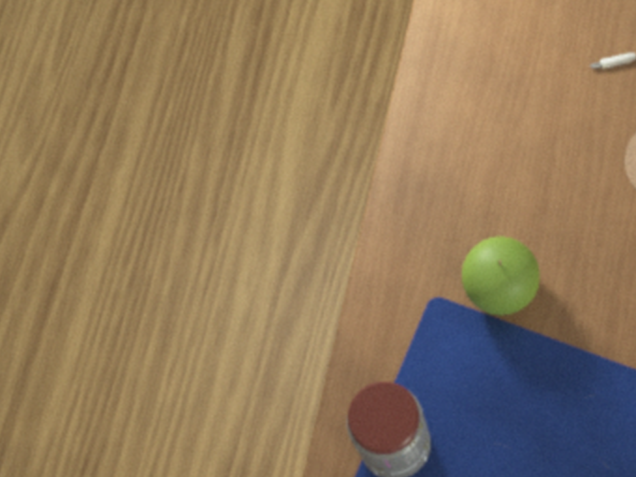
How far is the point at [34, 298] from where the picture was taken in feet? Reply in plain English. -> About 7.6 ft.
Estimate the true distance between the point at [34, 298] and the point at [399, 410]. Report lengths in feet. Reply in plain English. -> ~4.0 ft
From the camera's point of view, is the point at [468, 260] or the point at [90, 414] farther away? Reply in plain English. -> The point at [90, 414] is further away.
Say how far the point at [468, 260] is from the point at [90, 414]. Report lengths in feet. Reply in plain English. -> 3.5 ft
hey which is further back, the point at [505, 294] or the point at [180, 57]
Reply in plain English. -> The point at [180, 57] sits farther back.
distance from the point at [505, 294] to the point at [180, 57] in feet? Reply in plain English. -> The distance is about 4.1 ft.
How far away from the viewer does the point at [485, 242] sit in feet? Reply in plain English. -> 4.3 ft.
